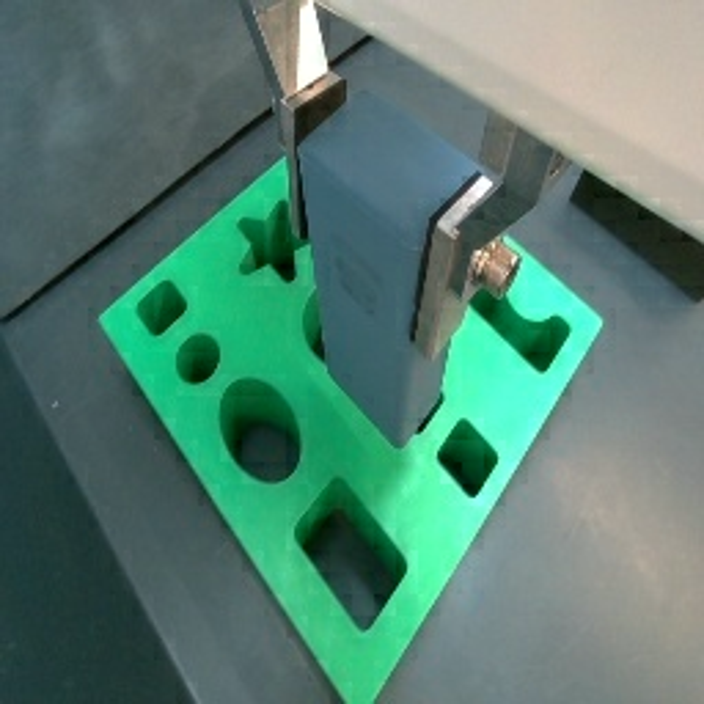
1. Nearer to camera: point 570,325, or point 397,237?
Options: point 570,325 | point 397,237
point 397,237
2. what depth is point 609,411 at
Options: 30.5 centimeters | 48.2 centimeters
30.5 centimeters
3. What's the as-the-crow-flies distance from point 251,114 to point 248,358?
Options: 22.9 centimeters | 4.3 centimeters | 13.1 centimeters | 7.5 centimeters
22.9 centimeters
